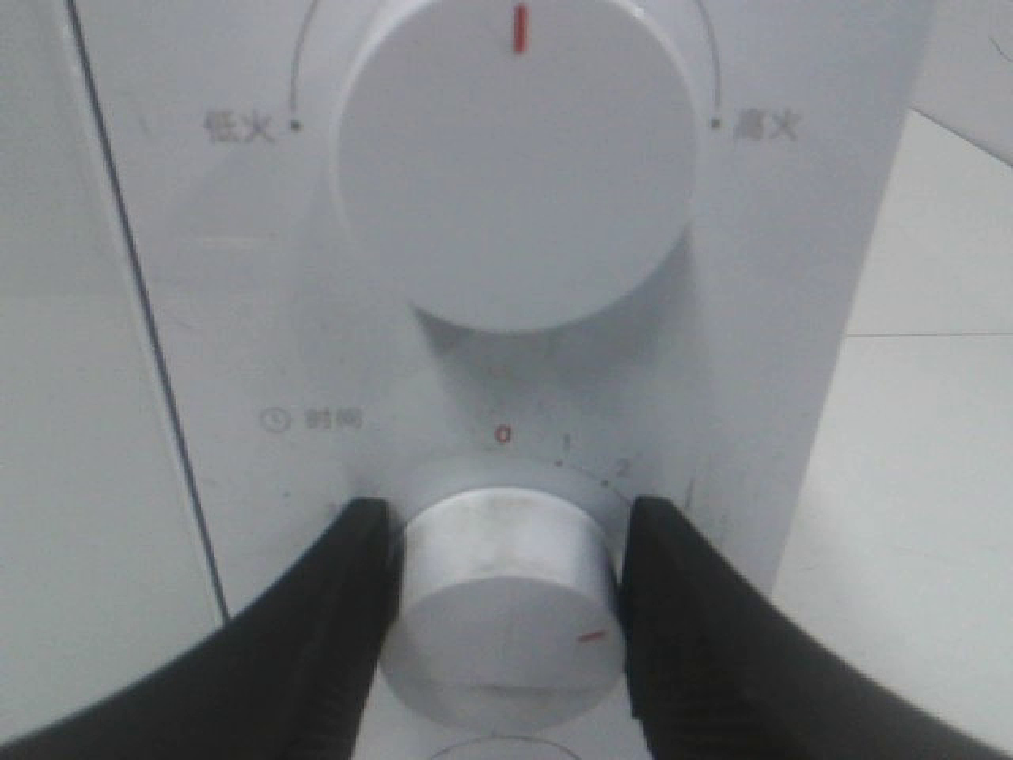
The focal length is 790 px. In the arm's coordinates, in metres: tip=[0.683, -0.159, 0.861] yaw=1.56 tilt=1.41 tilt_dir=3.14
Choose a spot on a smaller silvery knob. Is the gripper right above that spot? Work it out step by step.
Smaller silvery knob: pixel (504, 624)
Going straight down, the gripper lands at: (508, 557)
Offset right in the image ≈ 0.000 m
Offset up in the image ≈ -0.012 m
Image right, in the arm's axes = (cos(yaw), sin(yaw)) = (cos(1.56), sin(1.56)) = (0.011, 1.000)
Image up, in the arm's axes = (-sin(yaw), cos(yaw)) = (-1.000, 0.011)
Move = offset right · image right + offset up · image up = 0.000 · (0.011, 1.000) + (-0.012) · (-1.000, 0.011) = (0.012, 0.000) m
Target = tip + move = (0.683, -0.159) + (0.012, 0.000) = (0.695, -0.159) m
Length of the move = √(0.012² + 0.000²) = 0.012 m
Lined up (within 0.02 m)? 0.012 < 0.02, so yes
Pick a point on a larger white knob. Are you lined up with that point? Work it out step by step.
Larger white knob: pixel (515, 157)
Going straight down, the gripper lands at: (508, 557)
Offset right in the image ≈ 0.000 m
Offset up in the image ≈ -0.013 m (as if seen from straight overhead; perspective puts the point's pixel above the landing spot)
Image right, in the arm's axes = (cos(yaw), sin(yaw)) = (cos(1.56), sin(1.56)) = (0.011, 1.000)
Image up, in the arm's axes = (-sin(yaw), cos(yaw)) = (-1.000, 0.011)
Move = offset right · image right + offset up · image up = 0.000 · (0.011, 1.000) + (-0.013) · (-1.000, 0.011) = (0.013, 0.000) m
Target = tip + move = (0.683, -0.159) + (0.013, 0.000) = (0.696, -0.159) m
Length of the move = √(0.013² + 0.000²) = 0.013 m
Lined up (within 0.02 m)? 0.013 < 0.02, so yes
